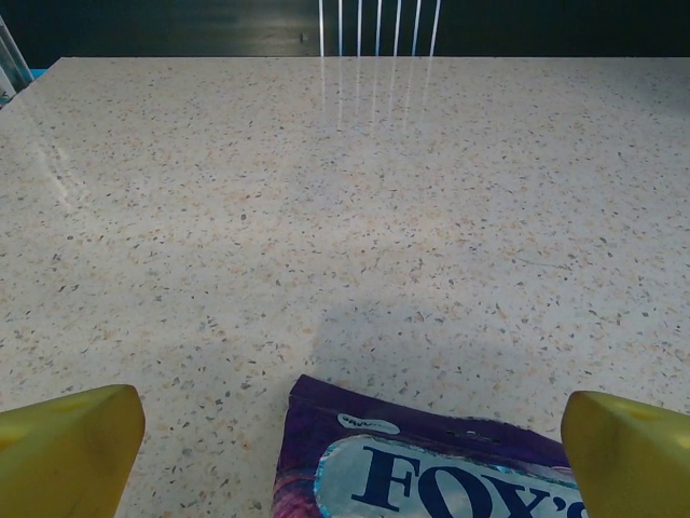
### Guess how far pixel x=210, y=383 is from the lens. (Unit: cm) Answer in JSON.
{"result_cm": 18.0}

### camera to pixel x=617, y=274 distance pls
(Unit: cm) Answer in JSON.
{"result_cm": 22.3}

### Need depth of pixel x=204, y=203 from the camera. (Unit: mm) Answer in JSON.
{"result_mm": 263}

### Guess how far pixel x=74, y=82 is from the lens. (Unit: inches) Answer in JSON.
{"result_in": 15.0}

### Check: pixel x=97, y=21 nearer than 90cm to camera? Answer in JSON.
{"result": true}

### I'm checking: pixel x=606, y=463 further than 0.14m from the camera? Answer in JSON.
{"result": false}

